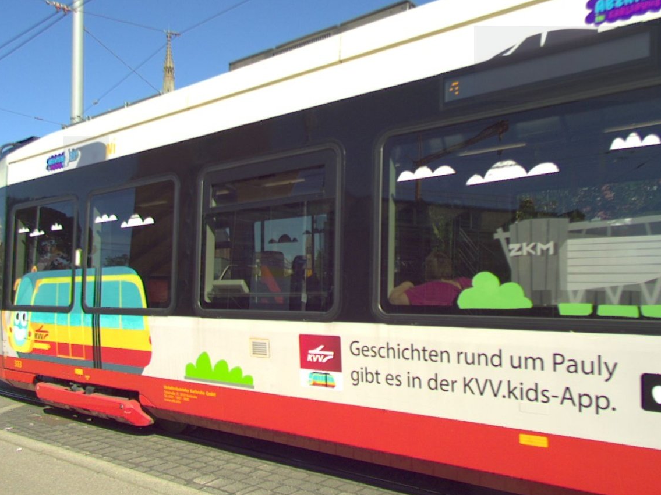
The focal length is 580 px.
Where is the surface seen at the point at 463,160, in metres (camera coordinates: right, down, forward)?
(0.80, -0.51, 3.61)

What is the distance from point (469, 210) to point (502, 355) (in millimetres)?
857

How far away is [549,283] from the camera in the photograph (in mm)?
3240

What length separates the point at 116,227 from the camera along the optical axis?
232 inches

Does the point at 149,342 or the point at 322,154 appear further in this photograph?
the point at 149,342

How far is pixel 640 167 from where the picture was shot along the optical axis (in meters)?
5.28

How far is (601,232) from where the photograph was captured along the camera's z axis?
3153 mm

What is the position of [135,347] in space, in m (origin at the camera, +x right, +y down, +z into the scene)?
(-1.86, 0.92, 5.36)

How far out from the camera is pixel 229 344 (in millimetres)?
4614

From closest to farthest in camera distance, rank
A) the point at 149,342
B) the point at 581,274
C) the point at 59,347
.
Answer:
the point at 581,274 → the point at 149,342 → the point at 59,347

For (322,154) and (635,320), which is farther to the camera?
(322,154)

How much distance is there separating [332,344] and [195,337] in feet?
4.70

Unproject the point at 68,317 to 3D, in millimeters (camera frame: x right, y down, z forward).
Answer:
(-2827, 734, 6048)

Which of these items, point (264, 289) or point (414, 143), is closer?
point (414, 143)

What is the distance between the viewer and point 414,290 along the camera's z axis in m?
3.72

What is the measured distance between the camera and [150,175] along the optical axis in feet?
17.7

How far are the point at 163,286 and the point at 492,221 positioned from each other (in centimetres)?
306

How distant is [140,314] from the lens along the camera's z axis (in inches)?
211

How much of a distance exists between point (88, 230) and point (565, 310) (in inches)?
180

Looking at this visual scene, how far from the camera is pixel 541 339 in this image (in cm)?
325

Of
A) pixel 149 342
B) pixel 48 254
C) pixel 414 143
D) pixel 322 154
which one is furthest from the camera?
pixel 48 254

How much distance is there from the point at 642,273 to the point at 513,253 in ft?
2.18

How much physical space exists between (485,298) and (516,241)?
1.27 feet
